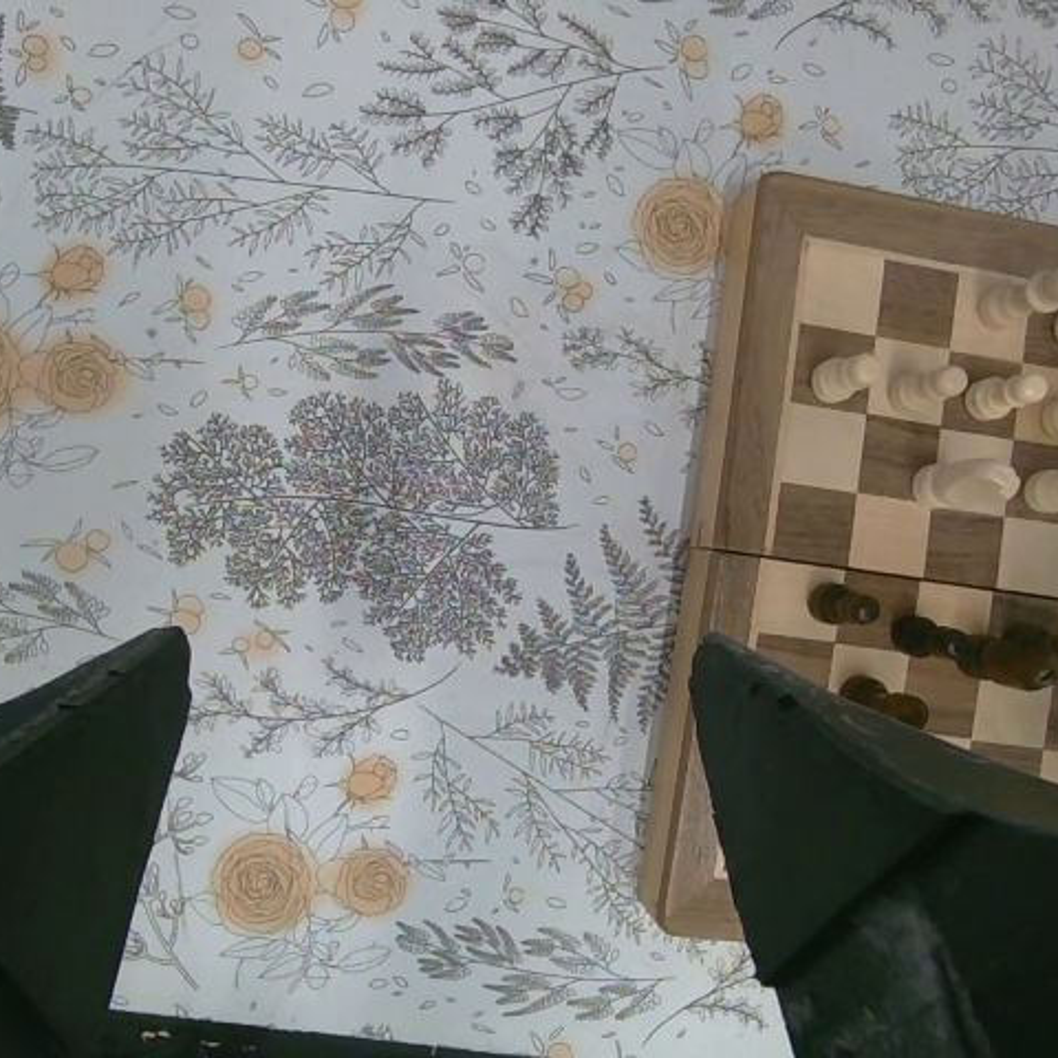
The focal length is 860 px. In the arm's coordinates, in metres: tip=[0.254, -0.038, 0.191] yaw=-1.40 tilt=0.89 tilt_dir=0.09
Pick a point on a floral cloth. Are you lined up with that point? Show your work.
Floral cloth: at (274, 329)
Where the gripper would land if lowered straight down: (390, 596)
Offset right in the image ~ -0.046 m
Offset up in the image ~ 0.100 m
Image right, in the arm's axes = (cos(yaw), sin(yaw)) = (cos(-1.40), sin(-1.40)) = (0.170, -0.985)
Image up, in the arm's axes = (-sin(yaw), cos(yaw)) = (0.985, 0.170)
Move = offset right * image right + offset up * image up = -0.046 * (0.170, -0.985) + 0.100 * (0.985, 0.170) = (0.091, 0.062) m
Goal = tip + move = (0.254, -0.038) + (0.091, 0.062) = (0.345, 0.024) m
Length of the move = sqrt(0.091**2 + 0.062**2) = 0.110 m
Lined up (within 0.02 m)? 0.110 >= 0.02, so no
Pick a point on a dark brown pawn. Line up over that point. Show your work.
Dark brown pawn: at (836, 605)
Where the gripper would land if lowered straight down: (390, 596)
Offset right in the image ~ 0.160 m
Offset up in the image ~ 0.001 m
Image right, in the arm's axes = (cos(yaw), sin(yaw)) = (cos(-1.40), sin(-1.40)) = (0.170, -0.985)
Image up, in the arm's axes = (-sin(yaw), cos(yaw)) = (0.985, 0.170)
Move = offset right * image right + offset up * image up = 0.160 * (0.170, -0.985) + 0.001 * (0.985, 0.170) = (0.028, -0.157) m
Goal = tip + move = (0.254, -0.038) + (0.028, -0.157) = (0.282, -0.195) m
Length of the move = sqrt(0.028**2 + (-0.157)**2) = 0.159 m
Already lined up (within 0.02 m)? 0.159 >= 0.02, so no
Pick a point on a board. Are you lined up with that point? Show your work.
Board: at (803, 497)
Where the gripper would land if lowered straight down: (390, 596)
Offset right in the image ~ 0.151 m
Offset up in the image ~ 0.040 m
Image right, in the arm's axes = (cos(yaw), sin(yaw)) = (cos(-1.40), sin(-1.40)) = (0.170, -0.985)
Image up, in the arm's axes = (-sin(yaw), cos(yaw)) = (0.985, 0.170)
Move = offset right * image right + offset up * image up = 0.151 * (0.170, -0.985) + 0.040 * (0.985, 0.170) = (0.065, -0.142) m
Goal = tip + move = (0.254, -0.038) + (0.065, -0.142) = (0.319, -0.180) m
Length of the move = sqrt(0.065**2 + (-0.142)**2) = 0.156 m
Lined up (within 0.02 m)? 0.156 >= 0.02, so no
